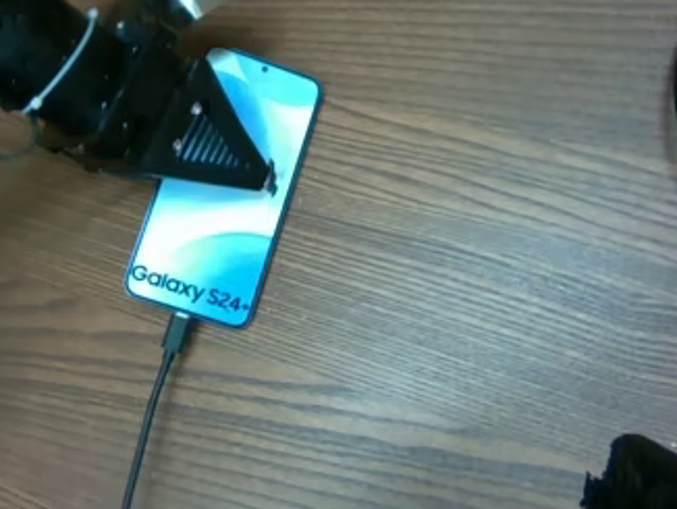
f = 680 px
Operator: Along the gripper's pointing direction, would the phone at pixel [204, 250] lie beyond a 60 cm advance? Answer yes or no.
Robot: No
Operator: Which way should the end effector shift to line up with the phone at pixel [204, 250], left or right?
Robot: left
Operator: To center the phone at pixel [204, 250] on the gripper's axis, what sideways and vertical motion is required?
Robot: 4.6 cm to the left and 11.4 cm down
